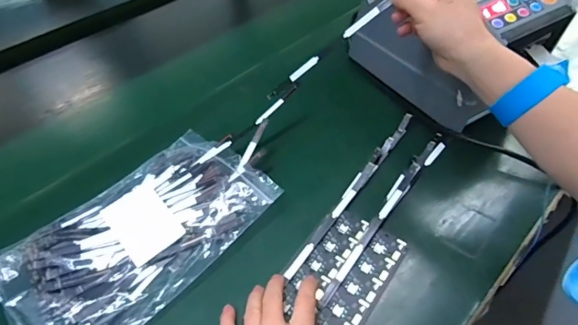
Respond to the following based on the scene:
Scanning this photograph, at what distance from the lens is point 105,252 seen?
13.59 inches

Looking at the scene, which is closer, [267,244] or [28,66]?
[267,244]

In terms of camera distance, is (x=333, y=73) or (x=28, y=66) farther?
(x=28, y=66)

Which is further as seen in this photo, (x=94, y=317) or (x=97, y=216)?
(x=97, y=216)

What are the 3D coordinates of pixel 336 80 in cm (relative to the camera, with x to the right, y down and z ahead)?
(6.6, -11.5, 54.9)

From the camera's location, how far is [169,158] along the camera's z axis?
423 millimetres

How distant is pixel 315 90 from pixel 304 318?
358 mm

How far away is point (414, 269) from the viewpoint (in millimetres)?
330

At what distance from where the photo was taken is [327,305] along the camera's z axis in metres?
0.313

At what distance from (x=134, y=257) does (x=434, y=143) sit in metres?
0.315

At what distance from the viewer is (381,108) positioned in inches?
19.06

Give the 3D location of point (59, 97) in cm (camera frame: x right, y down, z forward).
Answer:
(-138.2, -39.2, 236.2)

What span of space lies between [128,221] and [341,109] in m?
0.299

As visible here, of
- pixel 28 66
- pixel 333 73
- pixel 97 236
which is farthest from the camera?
pixel 28 66

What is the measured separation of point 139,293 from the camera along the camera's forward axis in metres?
0.325

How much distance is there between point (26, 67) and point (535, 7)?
2467 millimetres

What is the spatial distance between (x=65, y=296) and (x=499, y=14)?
1.441 feet

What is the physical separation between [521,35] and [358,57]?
0.695 feet

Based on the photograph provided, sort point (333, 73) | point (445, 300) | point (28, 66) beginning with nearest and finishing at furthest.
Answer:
1. point (445, 300)
2. point (333, 73)
3. point (28, 66)

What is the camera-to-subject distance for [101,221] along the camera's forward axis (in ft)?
1.190

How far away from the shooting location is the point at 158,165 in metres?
0.424

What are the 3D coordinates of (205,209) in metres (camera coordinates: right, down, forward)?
(-0.078, 0.044, 0.365)

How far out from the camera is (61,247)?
0.346 metres
